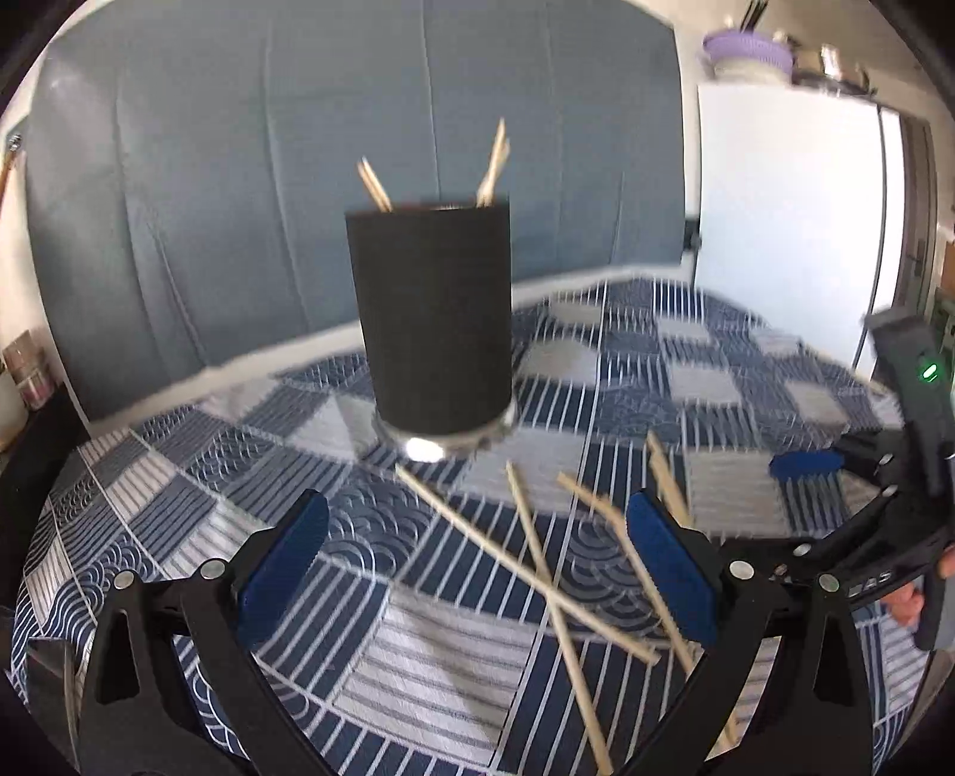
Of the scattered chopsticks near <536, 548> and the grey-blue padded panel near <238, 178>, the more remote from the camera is the grey-blue padded panel.
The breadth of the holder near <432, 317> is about 97 millimetres.
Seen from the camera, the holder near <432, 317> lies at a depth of 208 millimetres.
